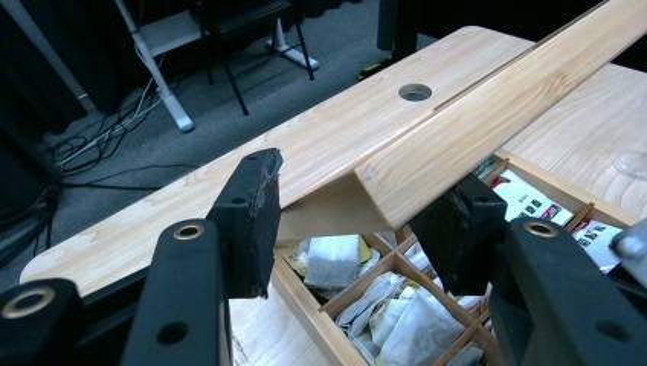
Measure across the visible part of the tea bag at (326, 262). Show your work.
True span ≈ 3.7 cm
Endpoints: (309, 262), (357, 262)
Span in the image = 357 - 309 = 48 px
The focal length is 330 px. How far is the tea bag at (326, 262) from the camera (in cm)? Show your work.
Depth = focal length · true span / span in the image = 330 · 3.7 / 48 = 25.4 cm
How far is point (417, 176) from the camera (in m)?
0.071
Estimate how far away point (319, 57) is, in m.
2.029
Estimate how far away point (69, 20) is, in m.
1.570
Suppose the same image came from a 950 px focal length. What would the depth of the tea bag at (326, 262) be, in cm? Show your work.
Depth = focal length · true span / span in the image = 950 · 3.7 / 48 = 73.2 cm
